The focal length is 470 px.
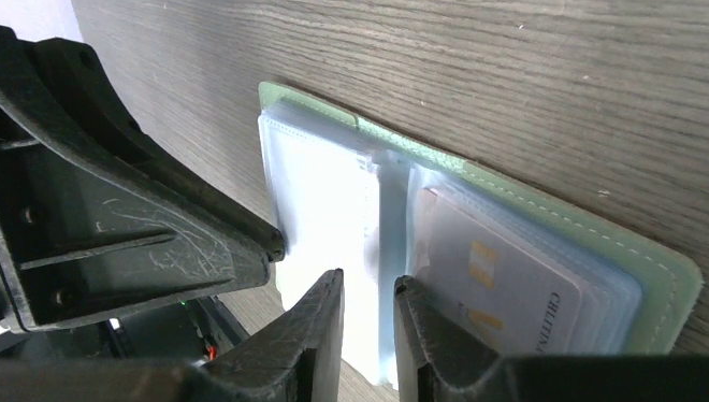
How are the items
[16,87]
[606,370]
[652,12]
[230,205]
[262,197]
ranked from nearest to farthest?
[606,370], [652,12], [16,87], [230,205], [262,197]

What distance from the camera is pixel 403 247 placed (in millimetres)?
146

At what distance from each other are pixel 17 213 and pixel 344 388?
0.159m

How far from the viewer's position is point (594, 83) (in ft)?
0.294

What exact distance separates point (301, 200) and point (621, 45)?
115 millimetres

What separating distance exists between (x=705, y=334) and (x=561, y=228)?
0.034m

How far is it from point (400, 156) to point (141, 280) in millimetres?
102

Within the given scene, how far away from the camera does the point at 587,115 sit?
9.2cm

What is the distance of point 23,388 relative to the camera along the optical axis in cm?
3.3

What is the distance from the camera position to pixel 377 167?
0.439 feet

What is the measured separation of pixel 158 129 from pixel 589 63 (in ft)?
1.096

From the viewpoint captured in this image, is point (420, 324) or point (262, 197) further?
point (262, 197)

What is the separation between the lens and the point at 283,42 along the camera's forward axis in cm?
17.7

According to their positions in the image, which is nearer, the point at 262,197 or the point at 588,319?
the point at 588,319

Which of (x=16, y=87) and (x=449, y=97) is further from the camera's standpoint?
(x=16, y=87)

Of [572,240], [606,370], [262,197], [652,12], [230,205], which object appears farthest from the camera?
[262,197]

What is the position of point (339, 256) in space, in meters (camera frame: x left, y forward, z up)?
(0.005, 0.163, -0.020)

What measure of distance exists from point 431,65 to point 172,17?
195 millimetres

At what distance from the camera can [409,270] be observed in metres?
0.145

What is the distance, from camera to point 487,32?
106 mm

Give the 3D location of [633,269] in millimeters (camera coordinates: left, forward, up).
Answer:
(-58, 92, -14)

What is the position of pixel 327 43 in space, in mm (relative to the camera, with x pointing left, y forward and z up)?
(9, 156, 51)

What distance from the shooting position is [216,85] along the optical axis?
24.1cm
